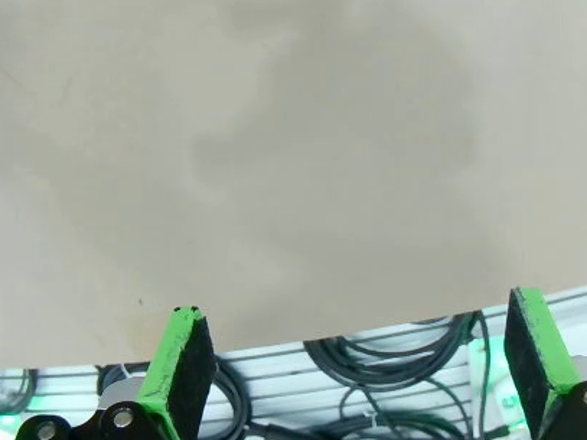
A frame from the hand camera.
(1) Hey, which is nearer the camera, the point at (x=560, y=120) or the point at (x=476, y=349)?
Solution: point at (x=560, y=120)
(2) Find the depth of the point at (x=292, y=5). Use mm.
Solution: 262
(3) Need to know the nearer one: the point at (x=9, y=320) or the point at (x=61, y=103).
Solution: point at (x=61, y=103)
(4) Please compute the straight-line distance between the point at (x=9, y=320) and the point at (x=142, y=155). Use mm.
Solution: 193
(5) Please estimate how far the point at (x=326, y=253) lies from the point at (x=560, y=120). Use mm.
Solution: 164
(6) Give me the depth of the point at (x=326, y=253). Use mm.
Solution: 324
(7) Report the depth value at the point at (x=142, y=155). Use mm.
Solution: 304
